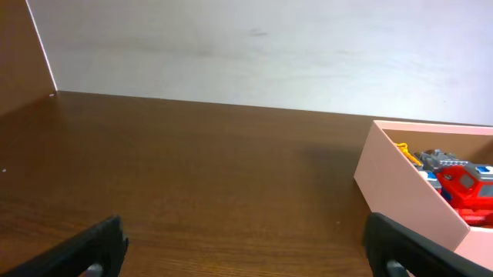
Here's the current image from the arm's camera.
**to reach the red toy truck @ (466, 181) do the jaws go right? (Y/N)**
Y

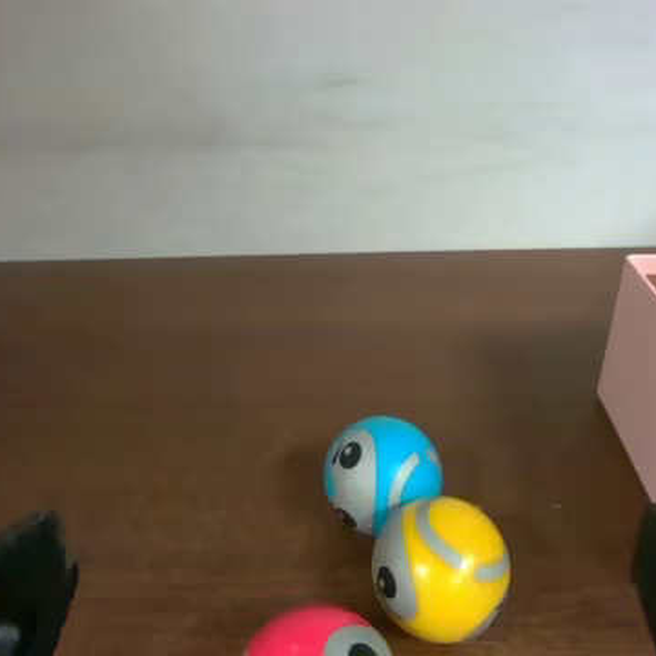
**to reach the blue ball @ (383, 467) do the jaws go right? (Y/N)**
Y

